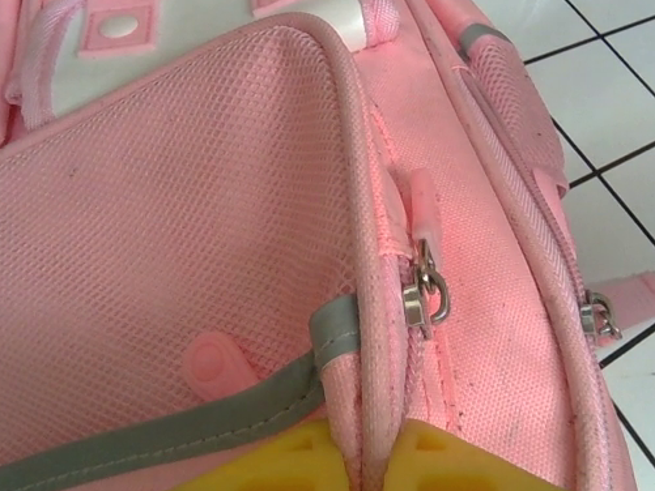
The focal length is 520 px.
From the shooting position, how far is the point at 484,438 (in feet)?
0.307

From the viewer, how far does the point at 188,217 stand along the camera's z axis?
0.465ft

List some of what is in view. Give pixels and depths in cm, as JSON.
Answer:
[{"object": "backpack", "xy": [153, 255], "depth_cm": 14.5}]

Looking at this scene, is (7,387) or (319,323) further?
(7,387)

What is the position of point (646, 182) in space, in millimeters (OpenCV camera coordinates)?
(219, -44, 341)

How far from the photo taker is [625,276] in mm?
304

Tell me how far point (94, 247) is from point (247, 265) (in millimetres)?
51

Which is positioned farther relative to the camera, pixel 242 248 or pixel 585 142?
pixel 585 142

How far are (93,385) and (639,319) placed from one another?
0.949ft

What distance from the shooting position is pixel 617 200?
0.333m

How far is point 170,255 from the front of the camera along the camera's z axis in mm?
143

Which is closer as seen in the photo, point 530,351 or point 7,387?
point 530,351

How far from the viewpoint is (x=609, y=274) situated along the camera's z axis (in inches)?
11.93

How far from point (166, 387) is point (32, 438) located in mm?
49

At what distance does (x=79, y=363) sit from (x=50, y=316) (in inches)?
0.67

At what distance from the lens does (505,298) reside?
107mm

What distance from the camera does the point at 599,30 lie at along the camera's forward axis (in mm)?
408

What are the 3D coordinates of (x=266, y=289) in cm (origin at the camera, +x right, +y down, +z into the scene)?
(-1.5, 1.1, 12.6)
